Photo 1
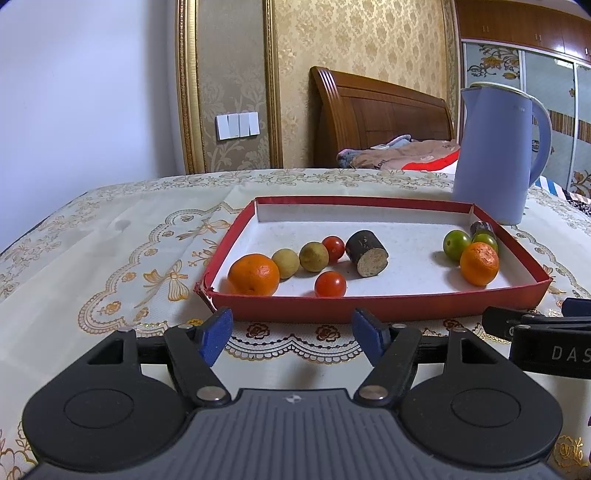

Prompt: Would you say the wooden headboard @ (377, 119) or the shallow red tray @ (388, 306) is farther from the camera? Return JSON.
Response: {"value": "wooden headboard"}

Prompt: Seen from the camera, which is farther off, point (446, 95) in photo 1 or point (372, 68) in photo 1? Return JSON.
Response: {"value": "point (446, 95) in photo 1"}

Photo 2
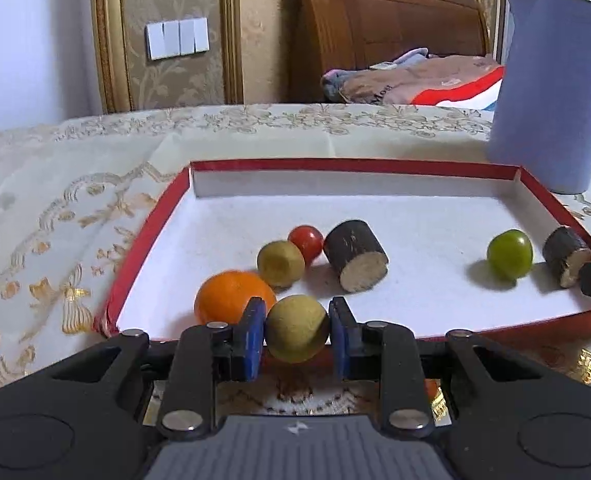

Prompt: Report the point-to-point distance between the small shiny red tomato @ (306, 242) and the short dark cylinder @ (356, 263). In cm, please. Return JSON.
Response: {"value_cm": 4.0}

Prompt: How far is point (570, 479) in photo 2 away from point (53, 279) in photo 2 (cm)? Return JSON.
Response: {"value_cm": 30.4}

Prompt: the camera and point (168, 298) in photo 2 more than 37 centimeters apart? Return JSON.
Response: {"value": false}

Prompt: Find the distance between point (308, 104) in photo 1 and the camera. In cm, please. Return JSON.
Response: {"value_cm": 116.7}

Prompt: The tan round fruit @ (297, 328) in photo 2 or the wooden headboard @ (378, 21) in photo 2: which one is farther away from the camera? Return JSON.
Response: {"value": "wooden headboard"}

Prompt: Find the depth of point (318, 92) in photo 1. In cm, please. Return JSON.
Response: {"value_cm": 116.7}

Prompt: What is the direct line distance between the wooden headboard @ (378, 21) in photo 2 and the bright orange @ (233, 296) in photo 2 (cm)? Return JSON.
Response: {"value_cm": 144.5}

